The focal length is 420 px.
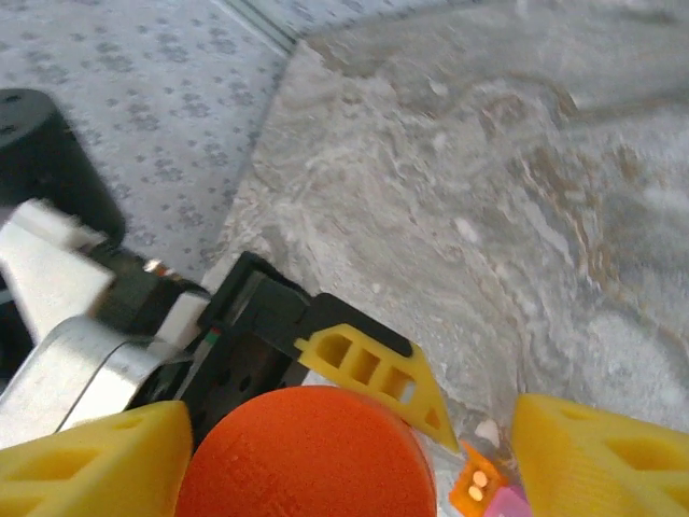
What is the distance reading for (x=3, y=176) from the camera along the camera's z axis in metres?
0.132

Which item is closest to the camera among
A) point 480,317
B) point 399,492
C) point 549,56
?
point 399,492

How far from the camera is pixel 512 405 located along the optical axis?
331 millimetres

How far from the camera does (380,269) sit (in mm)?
458

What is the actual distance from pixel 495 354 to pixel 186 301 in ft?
0.915

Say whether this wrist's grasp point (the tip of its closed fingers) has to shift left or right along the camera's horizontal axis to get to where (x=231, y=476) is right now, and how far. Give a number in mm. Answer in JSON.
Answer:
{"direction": "left", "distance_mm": 22}

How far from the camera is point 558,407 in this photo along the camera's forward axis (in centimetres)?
8.2

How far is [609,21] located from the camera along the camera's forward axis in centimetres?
36.4

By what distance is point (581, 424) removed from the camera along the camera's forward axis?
0.244 ft

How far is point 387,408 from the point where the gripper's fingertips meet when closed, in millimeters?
11

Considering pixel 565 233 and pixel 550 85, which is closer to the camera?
pixel 565 233

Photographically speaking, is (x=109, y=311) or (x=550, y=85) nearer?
(x=109, y=311)

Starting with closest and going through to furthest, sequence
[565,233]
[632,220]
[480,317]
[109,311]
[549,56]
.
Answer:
[109,311]
[632,220]
[565,233]
[480,317]
[549,56]

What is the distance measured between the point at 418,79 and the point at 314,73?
0.716 ft

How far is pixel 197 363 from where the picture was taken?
14.6 centimetres

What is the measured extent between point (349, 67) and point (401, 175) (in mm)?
224

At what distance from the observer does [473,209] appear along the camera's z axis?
403 millimetres

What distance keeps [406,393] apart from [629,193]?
0.910ft

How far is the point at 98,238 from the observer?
0.108 meters

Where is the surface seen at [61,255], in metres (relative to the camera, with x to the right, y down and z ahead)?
(-0.067, -0.001, 0.098)

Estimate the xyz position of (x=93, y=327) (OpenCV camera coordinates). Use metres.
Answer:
(-0.055, 0.015, 0.090)

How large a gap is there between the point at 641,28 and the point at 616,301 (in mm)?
230

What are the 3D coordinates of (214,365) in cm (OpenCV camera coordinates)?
(-4.6, 3.7, 14.6)

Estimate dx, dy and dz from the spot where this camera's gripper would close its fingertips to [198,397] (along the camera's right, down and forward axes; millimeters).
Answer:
(-51, 12, 49)

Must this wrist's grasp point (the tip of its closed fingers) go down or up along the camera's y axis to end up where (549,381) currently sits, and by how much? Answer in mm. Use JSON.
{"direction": "down", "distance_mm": 58}

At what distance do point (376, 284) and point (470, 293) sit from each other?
110 mm

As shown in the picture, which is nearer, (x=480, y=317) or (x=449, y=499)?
(x=449, y=499)
